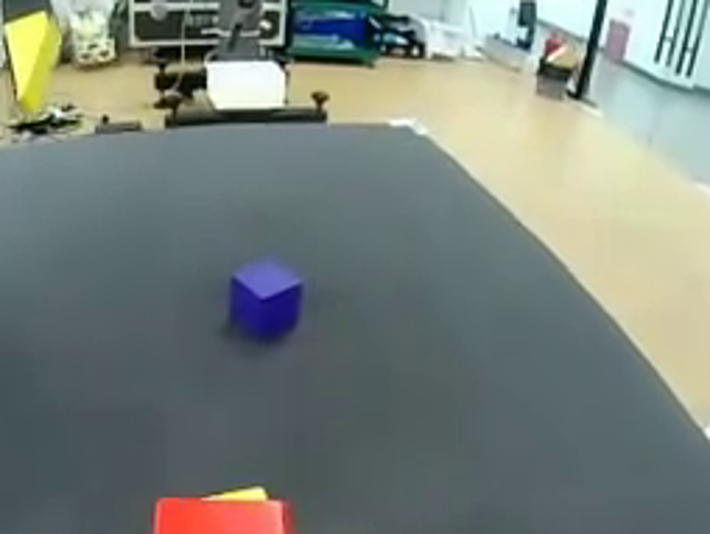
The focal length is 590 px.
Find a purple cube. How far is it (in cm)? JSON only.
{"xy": [266, 289], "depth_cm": 33.7}
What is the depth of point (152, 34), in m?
3.16
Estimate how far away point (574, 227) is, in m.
2.16
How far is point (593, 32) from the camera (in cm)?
346.5
